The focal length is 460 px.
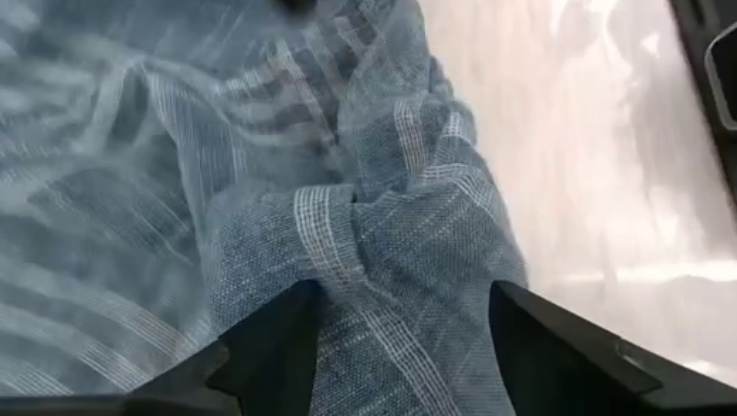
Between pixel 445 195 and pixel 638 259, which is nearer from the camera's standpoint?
pixel 445 195

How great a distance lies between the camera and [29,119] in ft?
0.591

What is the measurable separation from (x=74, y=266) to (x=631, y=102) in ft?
0.780

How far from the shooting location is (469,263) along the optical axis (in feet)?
0.392

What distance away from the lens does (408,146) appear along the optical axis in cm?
13.0

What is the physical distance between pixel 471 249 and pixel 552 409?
4.9cm

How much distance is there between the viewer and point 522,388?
3.43 inches

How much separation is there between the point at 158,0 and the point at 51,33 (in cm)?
4.7

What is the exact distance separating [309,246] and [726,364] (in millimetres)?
168

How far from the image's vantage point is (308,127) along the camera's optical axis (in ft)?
0.532

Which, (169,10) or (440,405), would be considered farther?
(169,10)

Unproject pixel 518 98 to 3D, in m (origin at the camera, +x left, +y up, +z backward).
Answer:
(-0.064, 0.047, -0.200)

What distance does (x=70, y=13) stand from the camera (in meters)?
0.195

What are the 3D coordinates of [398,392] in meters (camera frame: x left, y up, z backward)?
(-0.007, -0.044, -0.108)

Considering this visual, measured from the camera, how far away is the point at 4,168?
172 mm

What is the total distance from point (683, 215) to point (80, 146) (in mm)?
243

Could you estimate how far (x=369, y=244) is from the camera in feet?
0.378

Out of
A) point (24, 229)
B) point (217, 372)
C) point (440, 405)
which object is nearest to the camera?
point (217, 372)

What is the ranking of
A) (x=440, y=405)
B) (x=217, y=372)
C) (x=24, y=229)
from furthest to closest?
(x=24, y=229), (x=440, y=405), (x=217, y=372)

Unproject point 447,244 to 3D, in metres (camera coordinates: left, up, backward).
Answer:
(-0.020, -0.010, -0.118)

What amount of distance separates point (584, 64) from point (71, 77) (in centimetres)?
22.1

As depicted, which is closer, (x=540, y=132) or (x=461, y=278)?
(x=461, y=278)

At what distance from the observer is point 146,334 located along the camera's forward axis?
0.513 ft
